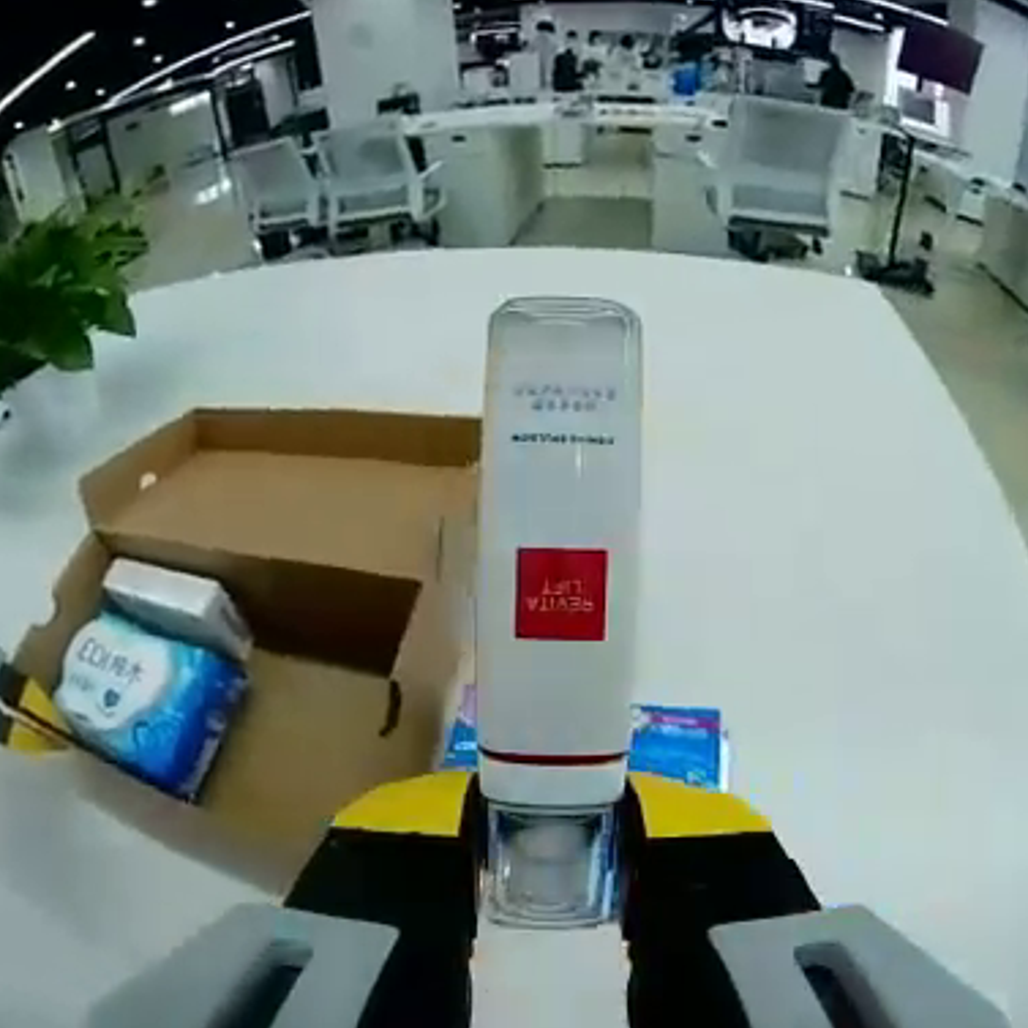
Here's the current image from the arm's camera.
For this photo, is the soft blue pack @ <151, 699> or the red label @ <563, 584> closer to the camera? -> red label
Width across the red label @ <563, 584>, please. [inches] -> 0.6
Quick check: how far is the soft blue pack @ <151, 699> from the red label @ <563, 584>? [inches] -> 12.6
